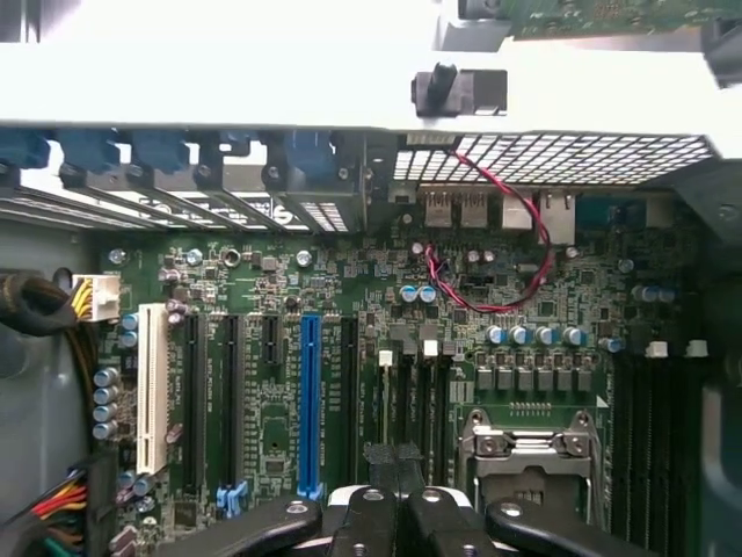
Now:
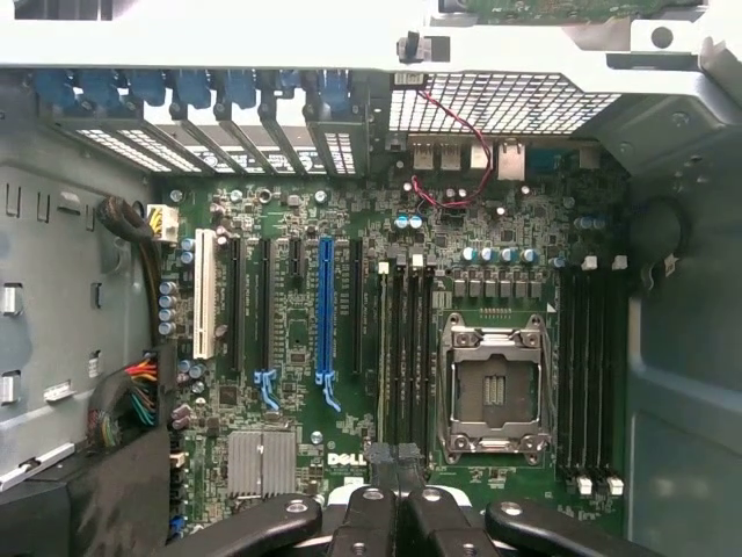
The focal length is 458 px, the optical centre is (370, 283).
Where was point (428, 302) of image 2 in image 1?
[443, 397]
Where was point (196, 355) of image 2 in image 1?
[140, 469]
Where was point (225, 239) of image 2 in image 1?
[179, 316]
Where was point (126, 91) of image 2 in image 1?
out of view
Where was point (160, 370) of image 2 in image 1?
[91, 492]
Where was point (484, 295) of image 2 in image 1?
[516, 387]
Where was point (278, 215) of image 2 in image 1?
[249, 282]
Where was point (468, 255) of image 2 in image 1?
[497, 338]
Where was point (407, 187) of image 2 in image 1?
[417, 249]
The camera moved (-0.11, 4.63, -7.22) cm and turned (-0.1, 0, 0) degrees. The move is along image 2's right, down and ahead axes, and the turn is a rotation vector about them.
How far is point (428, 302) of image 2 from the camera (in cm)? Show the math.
Match in image 1: (443, 397)
Lens distortion: small
With the camera's turn undone = (443, 397) rotated by (0.1, 0, 0) degrees = (443, 396)
Parallax in y = 396 - 302 = 94 px
Pixels from centre = 396 - 283 = 113 px
Depth = (focal length * move down - pixels from centre * move ahead) / parallax = (458 * 4.63 - 113 * (-7.22)) / 94 = (2120.54 - (-815.86)) / 94 = 2936.4 / 94 = 31.2 cm
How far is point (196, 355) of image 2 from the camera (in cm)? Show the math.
Match in image 1: (140, 469)
Lens distortion: small
With the camera's turn undone = (140, 469) rotated by (0.1, 0, 0) degrees = (140, 468)
Parallax in y = 468 - 355 = 113 px
Pixels from centre = 468 - 283 = 185 px
Depth = (focal length * move down - pixels from centre * move ahead) / parallax = (458 * 4.63 - 185 * (-7.22)) / 113 = (2120.54 - (-1335.7)) / 113 = 3456.24 / 113 = 30.6 cm
